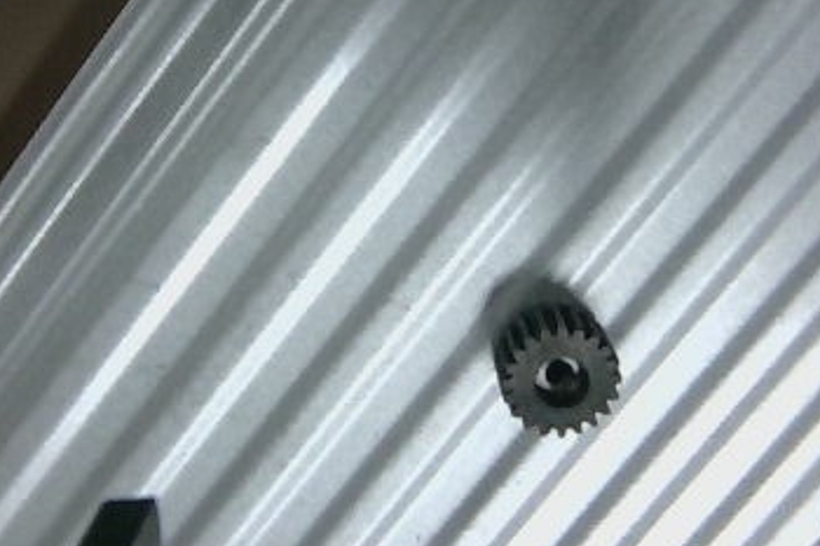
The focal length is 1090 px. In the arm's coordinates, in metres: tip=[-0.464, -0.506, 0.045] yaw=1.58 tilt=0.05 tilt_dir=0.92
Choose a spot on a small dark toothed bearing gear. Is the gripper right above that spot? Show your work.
Small dark toothed bearing gear: at (554, 352)
Where the gripper would land: (460, 400)
Error right in the image: about 0.015 m
Error up in the image: about 0.013 m
Image right, in the arm's axes = (cos(yaw), sin(yaw)) = (cos(1.58), sin(1.58)) = (-0.009, 1.000)
Image up, in the arm's axes = (-sin(yaw), cos(yaw)) = (-1.000, -0.009)
Move = error right * image right + error up * image up = 0.015 * (-0.009, 1.000) + 0.013 * (-1.000, -0.009) = (-0.013, 0.015) m
New position = tip + move = (-0.464, -0.506) + (-0.013, 0.015) = (-0.477, -0.491) m
Distance to move = sqrt((-0.013)^2 + 0.015^2) = 0.01985 m
Lined up (within 0.02 m)? 0.01985 < 0.02, so yes
